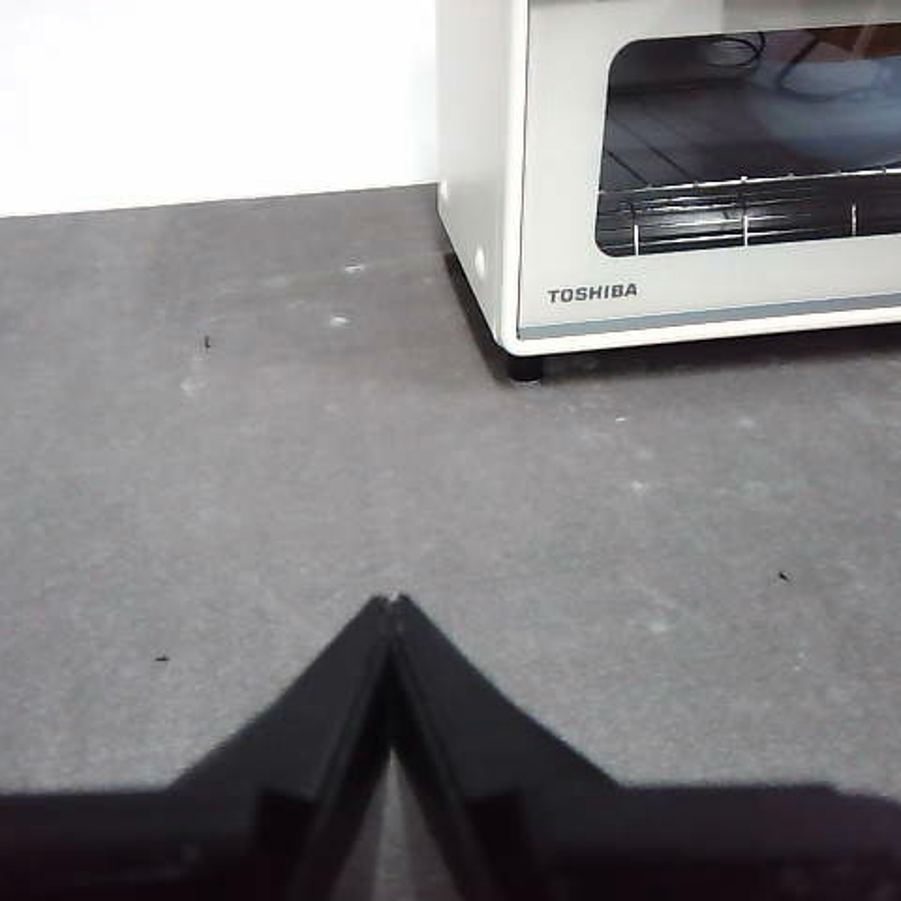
**Is the pale blue bowl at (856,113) left or right of the robot hand?**
Right

**How much further along its pointing direction must the tool tip go to reach the level of the pale blue bowl?**
28.1 cm

**To point my fingers straight at the pale blue bowl, up or down in my image?**
Up

